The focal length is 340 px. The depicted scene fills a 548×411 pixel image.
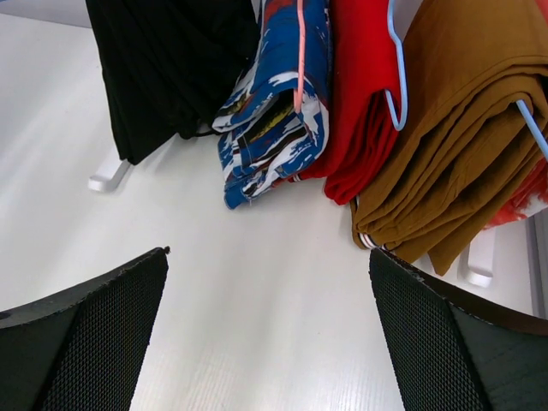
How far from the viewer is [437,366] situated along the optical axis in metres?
0.090

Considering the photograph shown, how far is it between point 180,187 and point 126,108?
5.59 inches

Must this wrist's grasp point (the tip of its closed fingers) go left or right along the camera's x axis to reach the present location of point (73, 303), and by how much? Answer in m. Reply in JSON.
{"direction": "left", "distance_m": 0.047}

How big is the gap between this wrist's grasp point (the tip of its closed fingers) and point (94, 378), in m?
0.079

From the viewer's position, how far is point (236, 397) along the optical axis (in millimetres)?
370

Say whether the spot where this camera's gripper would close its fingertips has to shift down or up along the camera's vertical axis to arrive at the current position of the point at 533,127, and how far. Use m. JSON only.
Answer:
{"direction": "up", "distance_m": 0.066}

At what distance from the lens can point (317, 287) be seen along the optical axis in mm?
425

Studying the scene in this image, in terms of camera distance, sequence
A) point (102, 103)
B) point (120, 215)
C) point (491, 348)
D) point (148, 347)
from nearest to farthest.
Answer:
point (491, 348) < point (148, 347) < point (120, 215) < point (102, 103)

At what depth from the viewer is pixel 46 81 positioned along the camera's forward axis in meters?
0.606

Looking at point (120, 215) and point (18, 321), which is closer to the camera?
point (18, 321)

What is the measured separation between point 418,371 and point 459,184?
0.721ft

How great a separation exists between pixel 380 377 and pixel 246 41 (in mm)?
440

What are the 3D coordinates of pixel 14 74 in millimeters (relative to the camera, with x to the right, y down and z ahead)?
(-482, -250, 617)

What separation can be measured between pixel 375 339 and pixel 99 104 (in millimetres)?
570

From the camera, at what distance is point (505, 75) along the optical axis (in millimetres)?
215

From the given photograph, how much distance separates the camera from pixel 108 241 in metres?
0.459

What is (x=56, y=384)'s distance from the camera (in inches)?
2.93

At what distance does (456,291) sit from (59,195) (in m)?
0.546

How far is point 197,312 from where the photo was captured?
1.356 feet

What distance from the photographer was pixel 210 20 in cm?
37.8

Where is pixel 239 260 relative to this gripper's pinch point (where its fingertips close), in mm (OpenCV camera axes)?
(-42, 49, 294)

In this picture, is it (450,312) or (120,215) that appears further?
(120,215)

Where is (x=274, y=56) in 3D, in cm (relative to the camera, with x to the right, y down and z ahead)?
(0.0, -13.3, 29.2)

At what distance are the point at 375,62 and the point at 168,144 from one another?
0.372 meters

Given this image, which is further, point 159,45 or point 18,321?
point 159,45

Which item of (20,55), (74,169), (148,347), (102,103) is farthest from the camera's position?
(20,55)

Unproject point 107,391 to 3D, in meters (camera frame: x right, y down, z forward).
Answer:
(-0.049, 0.054, 0.097)
